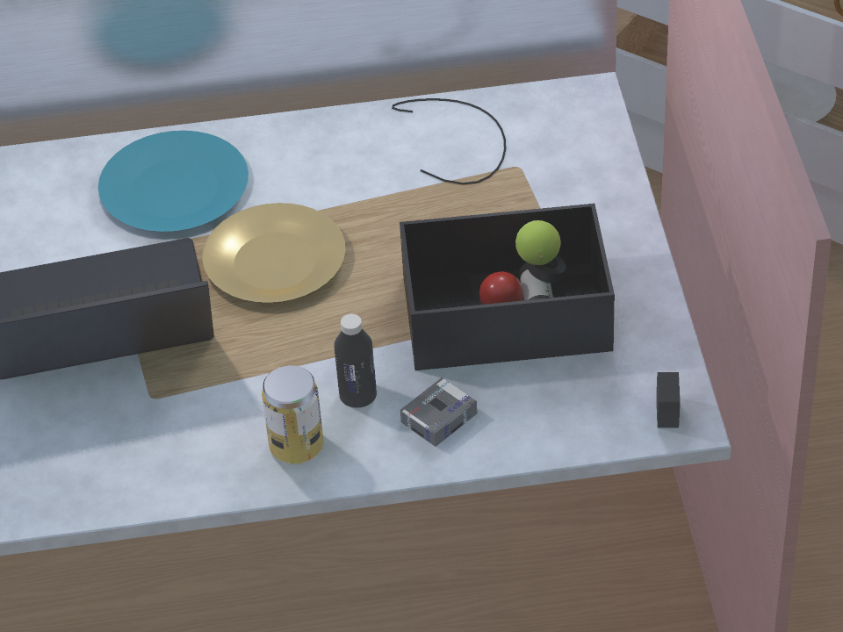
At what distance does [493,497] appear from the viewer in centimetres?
435.0

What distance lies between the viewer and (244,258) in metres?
3.600

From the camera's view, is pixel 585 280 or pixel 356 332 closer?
pixel 356 332

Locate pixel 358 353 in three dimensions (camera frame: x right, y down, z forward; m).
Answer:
(-0.091, 0.054, 3.293)

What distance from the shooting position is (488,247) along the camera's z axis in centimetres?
351.8

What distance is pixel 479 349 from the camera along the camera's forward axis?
11.149 feet

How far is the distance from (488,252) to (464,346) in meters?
0.202

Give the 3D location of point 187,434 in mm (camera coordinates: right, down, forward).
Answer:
(-344, 174, 3350)

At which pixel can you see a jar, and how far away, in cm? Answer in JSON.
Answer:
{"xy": [292, 414], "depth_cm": 321.7}

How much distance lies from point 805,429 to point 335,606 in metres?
1.219

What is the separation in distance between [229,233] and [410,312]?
0.419 m

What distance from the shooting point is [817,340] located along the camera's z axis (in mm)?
3134

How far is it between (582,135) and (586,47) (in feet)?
0.687

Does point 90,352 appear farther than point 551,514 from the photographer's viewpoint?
No

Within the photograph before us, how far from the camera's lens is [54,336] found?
3.335 m

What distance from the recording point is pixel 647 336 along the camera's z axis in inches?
135.66

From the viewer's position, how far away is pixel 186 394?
3.405m

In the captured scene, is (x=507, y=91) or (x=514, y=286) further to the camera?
(x=507, y=91)
